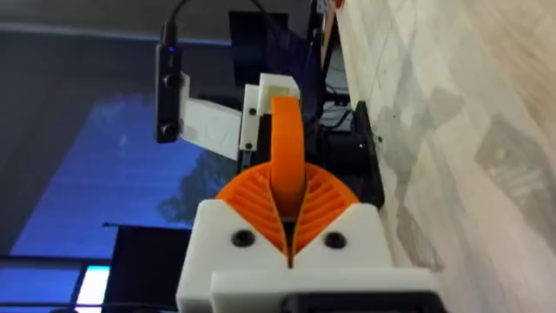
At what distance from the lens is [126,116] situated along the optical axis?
116.00 inches

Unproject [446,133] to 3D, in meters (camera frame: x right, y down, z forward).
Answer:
(0.153, -0.017, 0.297)

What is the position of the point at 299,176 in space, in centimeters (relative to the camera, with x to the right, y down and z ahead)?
(0.9, 1.3, 17.1)

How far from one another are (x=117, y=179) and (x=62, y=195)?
16.06 inches

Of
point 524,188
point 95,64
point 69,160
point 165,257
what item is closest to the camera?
point 524,188

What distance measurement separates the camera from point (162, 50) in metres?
0.375

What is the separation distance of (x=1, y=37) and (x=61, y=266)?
271.5 cm

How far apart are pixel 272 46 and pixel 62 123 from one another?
254.3cm

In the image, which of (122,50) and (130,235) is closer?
(130,235)

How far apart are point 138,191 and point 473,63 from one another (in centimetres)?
268.5

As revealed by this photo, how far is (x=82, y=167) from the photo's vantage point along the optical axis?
8.588 feet

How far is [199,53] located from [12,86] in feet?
5.777

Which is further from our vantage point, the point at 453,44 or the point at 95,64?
the point at 95,64

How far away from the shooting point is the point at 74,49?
3343mm

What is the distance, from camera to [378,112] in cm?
48.2

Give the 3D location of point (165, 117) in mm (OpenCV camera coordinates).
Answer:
(-146, -43, 398)

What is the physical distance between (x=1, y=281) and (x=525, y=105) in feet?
9.736

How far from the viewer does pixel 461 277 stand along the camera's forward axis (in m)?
0.259

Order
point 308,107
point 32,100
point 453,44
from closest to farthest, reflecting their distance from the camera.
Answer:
point 453,44 < point 308,107 < point 32,100

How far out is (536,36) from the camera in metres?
0.202

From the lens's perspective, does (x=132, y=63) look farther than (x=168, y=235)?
Yes

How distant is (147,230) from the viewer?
1696 mm

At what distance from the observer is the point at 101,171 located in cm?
261.9
